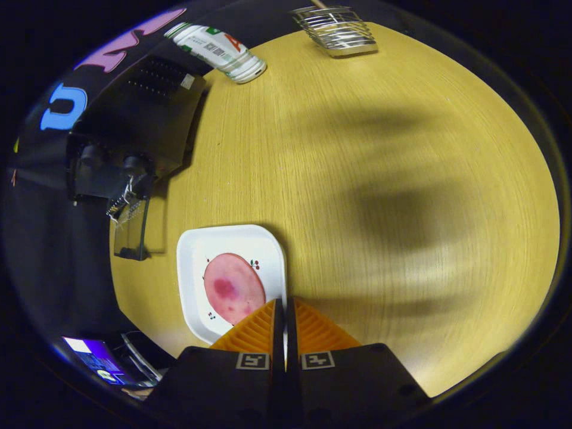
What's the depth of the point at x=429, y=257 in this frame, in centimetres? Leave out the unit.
10.8

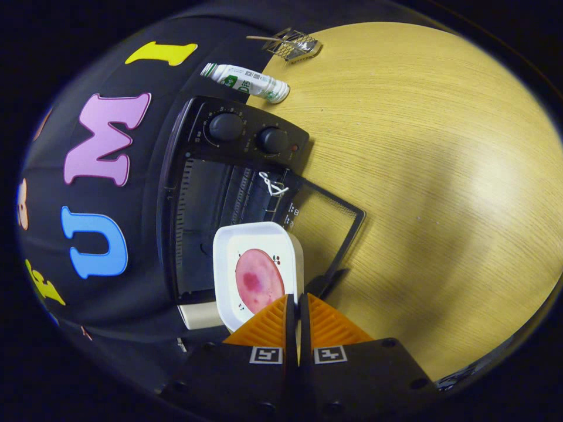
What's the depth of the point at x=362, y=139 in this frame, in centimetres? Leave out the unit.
22.1

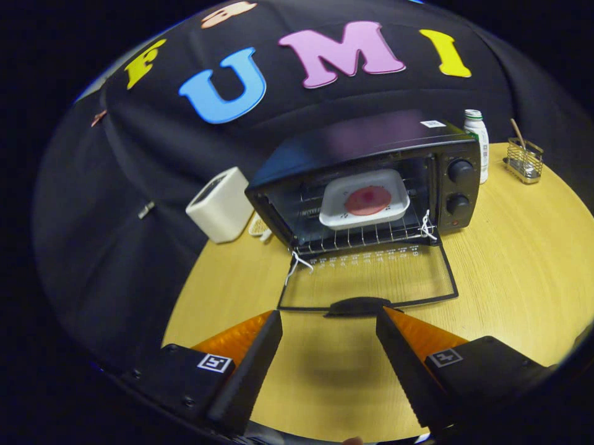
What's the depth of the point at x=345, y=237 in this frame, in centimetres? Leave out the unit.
32.3

